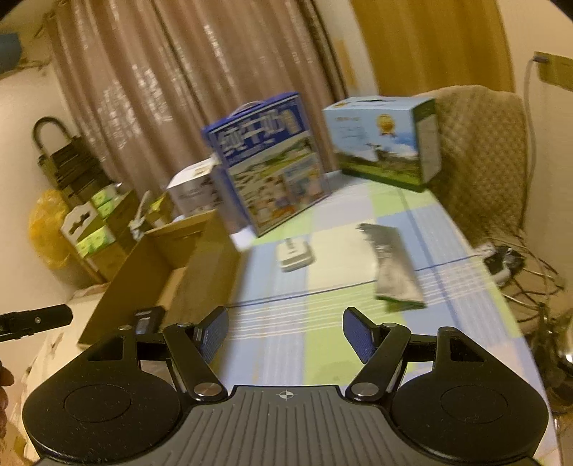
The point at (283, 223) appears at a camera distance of 66 centimetres.
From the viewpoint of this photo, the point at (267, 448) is 4 centimetres away.
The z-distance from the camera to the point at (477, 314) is 30 centimetres.
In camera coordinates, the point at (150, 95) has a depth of 137 centimetres.
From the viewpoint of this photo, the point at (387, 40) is 52 centimetres away.
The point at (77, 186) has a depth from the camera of 150 centimetres.
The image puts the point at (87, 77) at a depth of 122 centimetres.
